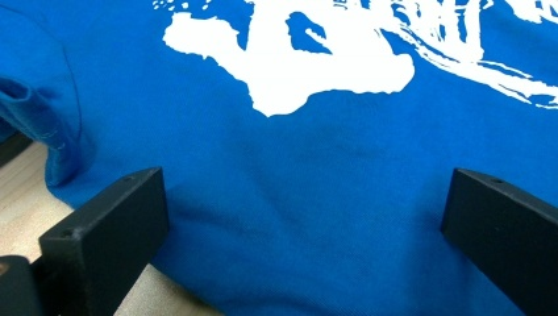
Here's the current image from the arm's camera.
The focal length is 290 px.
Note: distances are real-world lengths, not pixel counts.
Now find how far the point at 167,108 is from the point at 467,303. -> around 11.2cm
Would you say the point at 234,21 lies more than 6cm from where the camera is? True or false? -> true
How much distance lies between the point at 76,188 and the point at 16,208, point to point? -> around 3.1cm
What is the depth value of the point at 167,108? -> around 10.4cm
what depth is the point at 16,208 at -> around 9.9cm
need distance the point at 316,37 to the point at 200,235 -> around 10.2cm
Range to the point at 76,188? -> around 9.0cm
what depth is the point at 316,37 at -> around 13.5cm
